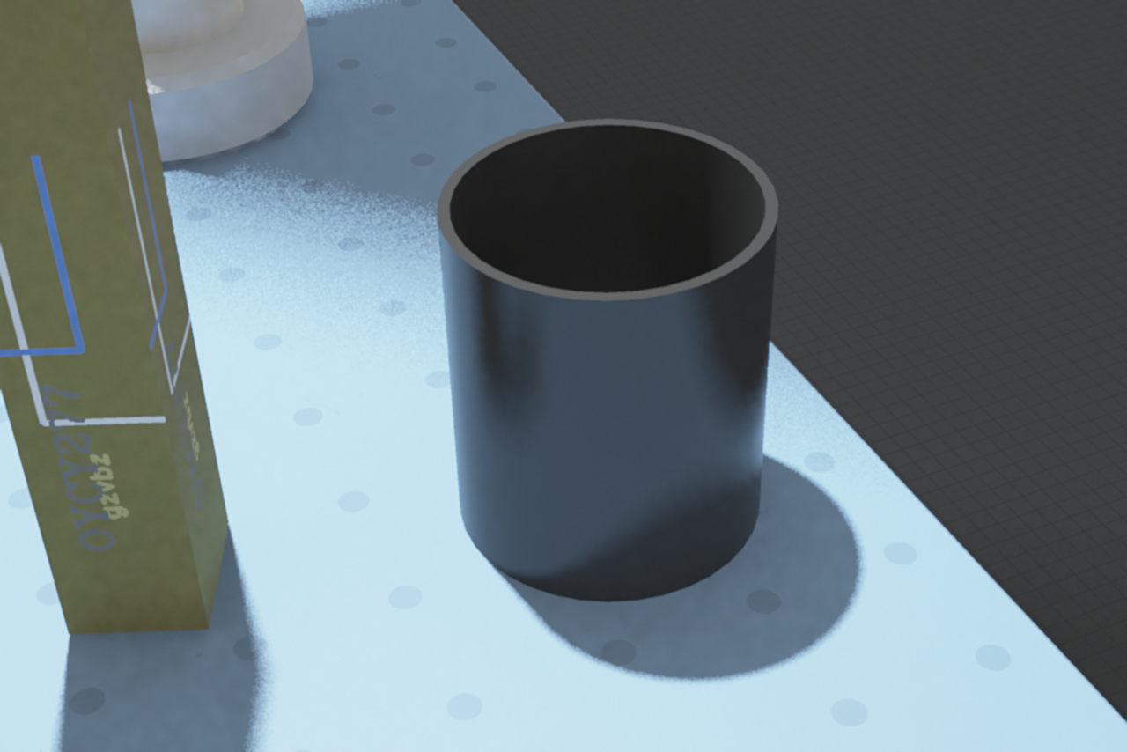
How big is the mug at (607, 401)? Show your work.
Physical size ≈ 12.5 cm
Edges: (607, 119), (607, 601)
Apparent size = 601 - 119 = 482 px
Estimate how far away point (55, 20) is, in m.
0.338
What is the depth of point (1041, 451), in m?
1.727
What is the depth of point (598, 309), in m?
0.390
